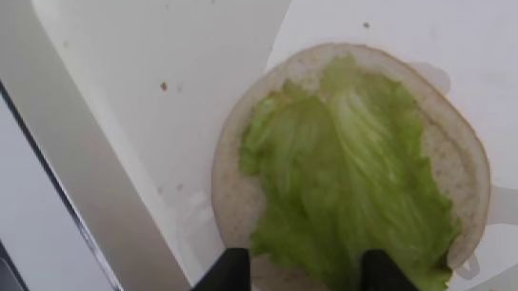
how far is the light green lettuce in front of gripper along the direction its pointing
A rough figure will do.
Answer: 2 cm.
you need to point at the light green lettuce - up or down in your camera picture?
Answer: Up.
